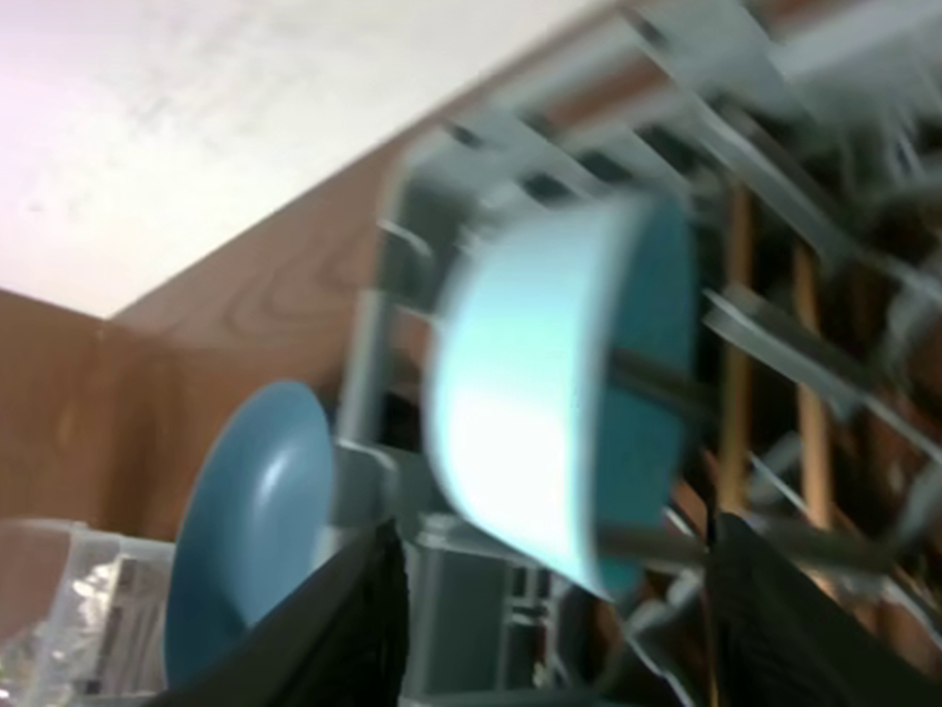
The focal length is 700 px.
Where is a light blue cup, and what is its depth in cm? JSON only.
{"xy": [554, 449], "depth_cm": 16.2}
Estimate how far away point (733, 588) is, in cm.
8.0
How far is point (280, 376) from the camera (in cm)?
55.9
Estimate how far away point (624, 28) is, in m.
0.228
